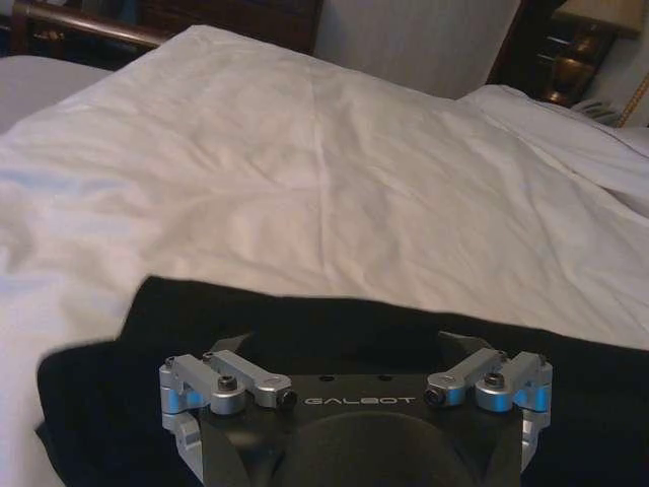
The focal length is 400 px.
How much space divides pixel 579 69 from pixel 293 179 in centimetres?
232.9

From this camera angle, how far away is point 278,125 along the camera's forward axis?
67.4cm

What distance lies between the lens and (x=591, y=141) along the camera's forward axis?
102.0cm

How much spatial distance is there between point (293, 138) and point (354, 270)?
32.4cm

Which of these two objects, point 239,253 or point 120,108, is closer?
point 239,253

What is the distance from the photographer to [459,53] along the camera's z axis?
3.309m

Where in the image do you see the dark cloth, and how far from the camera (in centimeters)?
[335, 336], 25.3 centimeters

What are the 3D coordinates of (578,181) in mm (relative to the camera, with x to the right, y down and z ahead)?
(597, -159, 944)

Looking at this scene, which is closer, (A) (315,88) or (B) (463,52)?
(A) (315,88)

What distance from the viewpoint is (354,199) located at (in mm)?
497

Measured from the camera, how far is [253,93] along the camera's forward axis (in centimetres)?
80.0

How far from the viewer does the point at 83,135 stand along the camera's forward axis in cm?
47.1

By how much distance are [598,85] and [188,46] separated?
2.319m

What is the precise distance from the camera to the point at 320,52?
3.185 m

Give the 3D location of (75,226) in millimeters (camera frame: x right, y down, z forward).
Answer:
(-219, -19, 347)

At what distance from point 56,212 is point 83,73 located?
1125 mm

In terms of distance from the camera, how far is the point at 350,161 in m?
0.615
